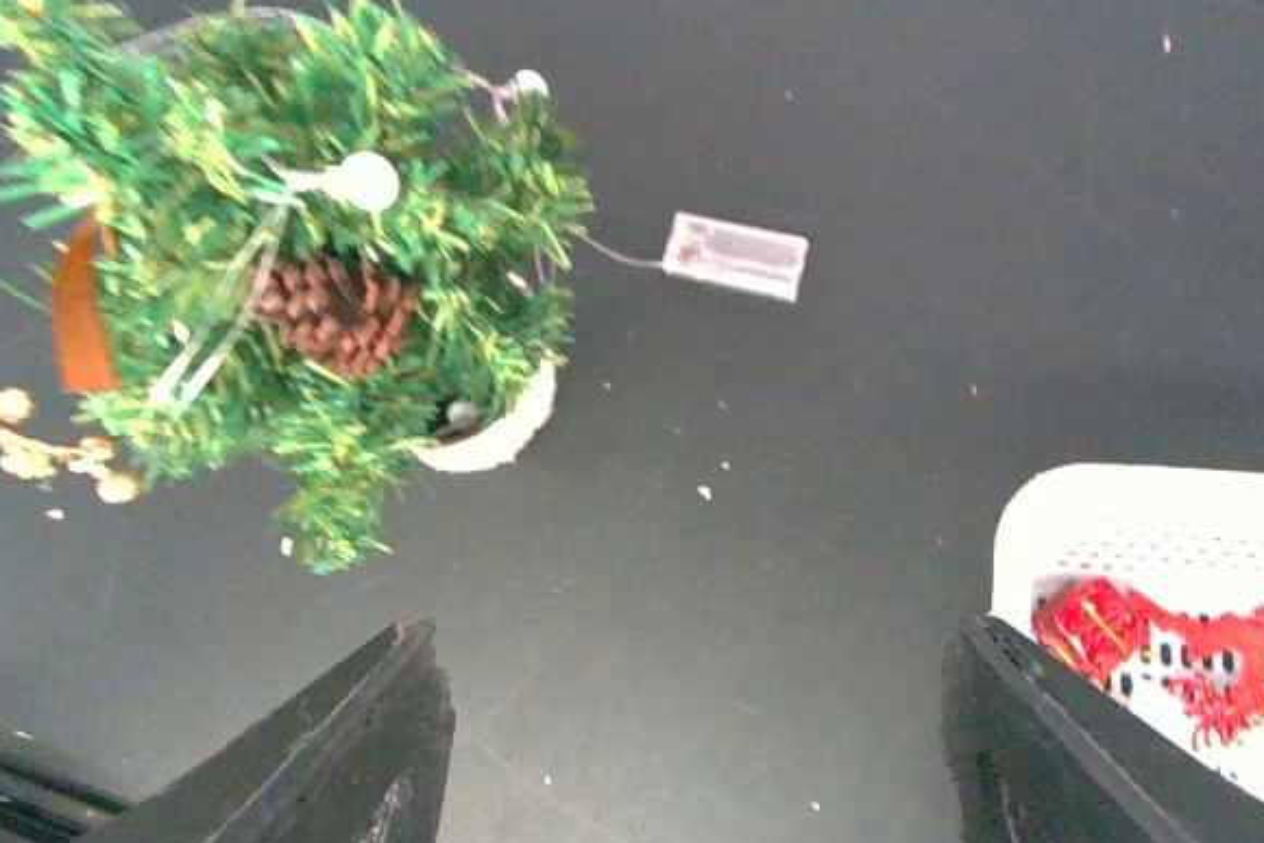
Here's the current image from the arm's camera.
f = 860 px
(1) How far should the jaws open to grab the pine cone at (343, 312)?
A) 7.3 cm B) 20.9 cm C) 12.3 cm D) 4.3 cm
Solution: D) 4.3 cm
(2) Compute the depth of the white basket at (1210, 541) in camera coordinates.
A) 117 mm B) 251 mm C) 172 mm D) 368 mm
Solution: D) 368 mm
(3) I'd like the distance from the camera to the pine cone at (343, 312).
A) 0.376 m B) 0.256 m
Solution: B) 0.256 m
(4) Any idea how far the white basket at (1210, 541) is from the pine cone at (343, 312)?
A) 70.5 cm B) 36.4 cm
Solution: B) 36.4 cm
